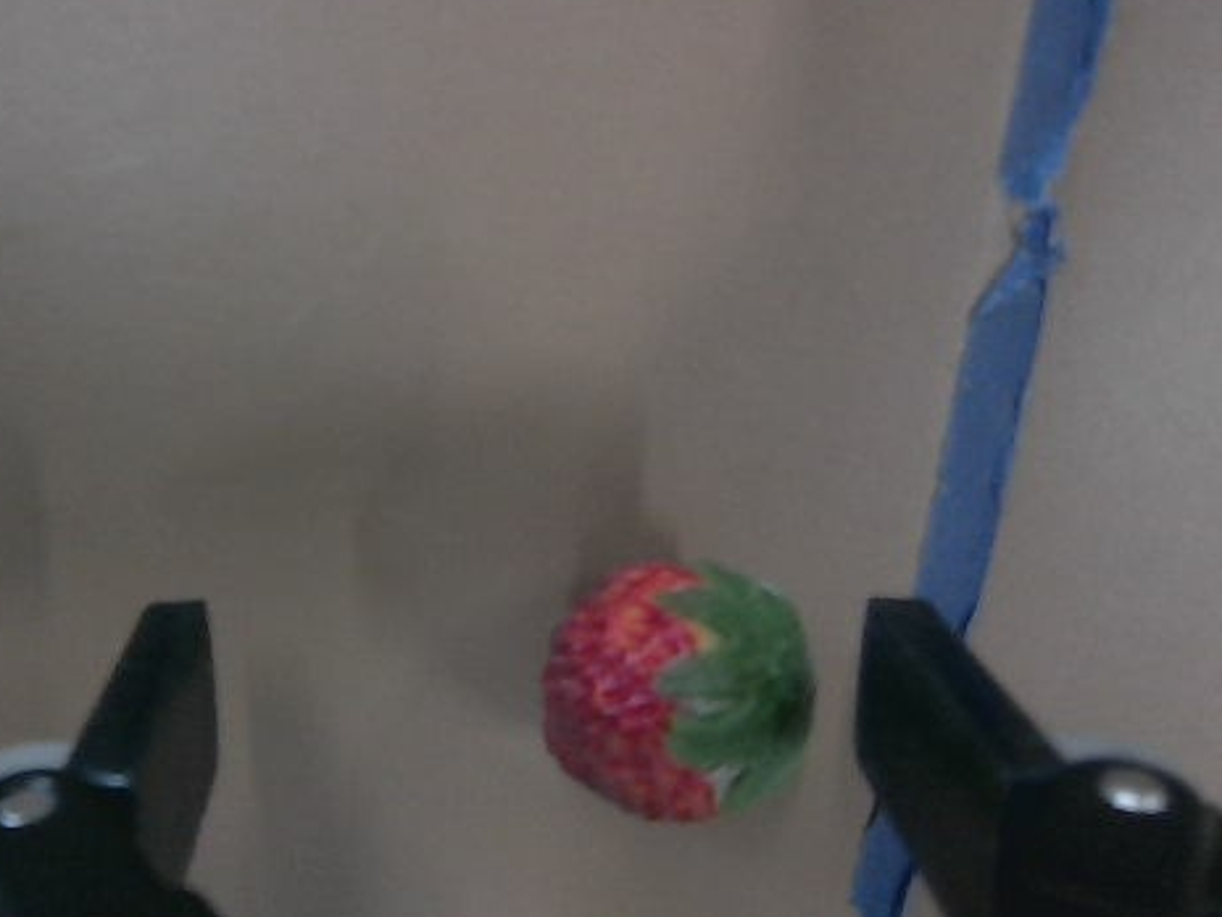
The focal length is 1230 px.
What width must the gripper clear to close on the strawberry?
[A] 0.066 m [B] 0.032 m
[B]

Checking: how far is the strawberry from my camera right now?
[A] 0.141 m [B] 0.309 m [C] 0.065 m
[A]

